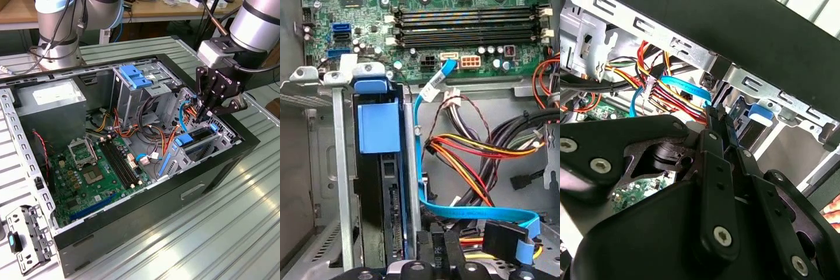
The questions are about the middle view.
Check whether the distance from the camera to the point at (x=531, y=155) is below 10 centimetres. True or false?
false
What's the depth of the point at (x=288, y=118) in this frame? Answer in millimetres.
259 millimetres
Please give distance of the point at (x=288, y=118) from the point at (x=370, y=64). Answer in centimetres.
12.9 centimetres
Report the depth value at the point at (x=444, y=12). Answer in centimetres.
29.7 centimetres
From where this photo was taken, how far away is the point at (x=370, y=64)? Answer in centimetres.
16.3 centimetres
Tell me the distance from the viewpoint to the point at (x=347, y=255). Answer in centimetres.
17.1 centimetres
